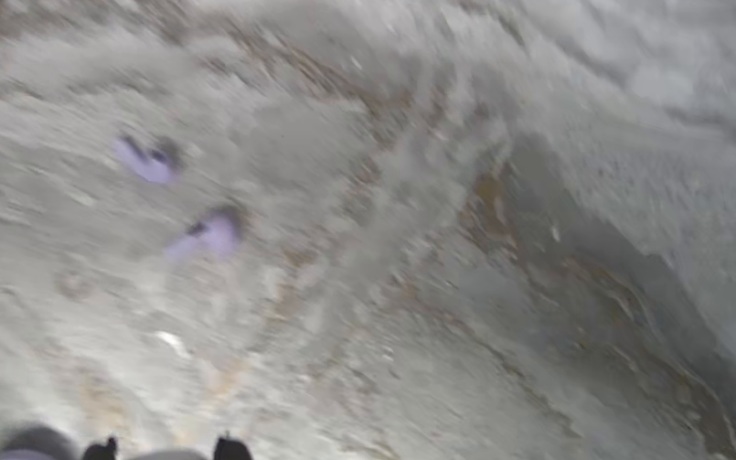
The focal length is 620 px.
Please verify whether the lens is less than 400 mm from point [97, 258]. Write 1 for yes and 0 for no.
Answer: 1
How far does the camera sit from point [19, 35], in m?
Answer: ~0.263 m
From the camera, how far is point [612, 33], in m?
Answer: ~0.302 m
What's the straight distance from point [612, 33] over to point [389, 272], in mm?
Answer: ~138 mm
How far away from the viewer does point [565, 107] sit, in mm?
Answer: ~294 mm
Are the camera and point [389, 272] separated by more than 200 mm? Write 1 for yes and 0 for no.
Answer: 1
